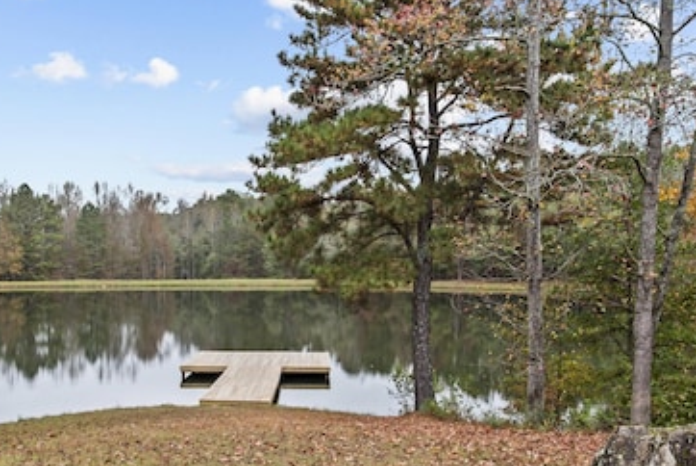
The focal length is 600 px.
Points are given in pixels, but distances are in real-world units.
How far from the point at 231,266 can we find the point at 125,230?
39.9 ft

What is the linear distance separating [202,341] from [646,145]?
849 inches

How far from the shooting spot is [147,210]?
62.8m

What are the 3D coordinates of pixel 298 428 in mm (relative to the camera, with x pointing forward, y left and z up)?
(8595, 739, -2909)

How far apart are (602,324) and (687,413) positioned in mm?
2147

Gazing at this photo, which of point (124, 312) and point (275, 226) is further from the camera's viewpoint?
point (124, 312)

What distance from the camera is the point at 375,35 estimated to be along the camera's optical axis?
550 cm

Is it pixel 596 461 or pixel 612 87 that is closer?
pixel 596 461

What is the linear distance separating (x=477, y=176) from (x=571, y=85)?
190cm

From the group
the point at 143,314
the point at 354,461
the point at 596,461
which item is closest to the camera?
the point at 596,461

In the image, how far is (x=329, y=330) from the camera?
30400 mm

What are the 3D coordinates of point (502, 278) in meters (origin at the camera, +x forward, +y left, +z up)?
(11.48, -2.82, -0.88)

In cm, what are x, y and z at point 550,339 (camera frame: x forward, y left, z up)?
(1168, -379, -207)

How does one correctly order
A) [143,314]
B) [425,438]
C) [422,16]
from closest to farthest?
[422,16]
[425,438]
[143,314]

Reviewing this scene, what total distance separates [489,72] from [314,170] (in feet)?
10.5

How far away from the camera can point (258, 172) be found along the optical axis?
10780 mm

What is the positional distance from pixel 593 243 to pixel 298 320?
83.5 ft

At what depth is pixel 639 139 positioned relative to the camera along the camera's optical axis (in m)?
8.27

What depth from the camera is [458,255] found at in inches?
409

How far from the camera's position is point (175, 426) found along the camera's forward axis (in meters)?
8.46

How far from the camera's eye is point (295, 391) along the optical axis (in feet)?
54.7

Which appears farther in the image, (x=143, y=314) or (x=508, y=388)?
(x=143, y=314)

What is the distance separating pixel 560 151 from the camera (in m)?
9.30
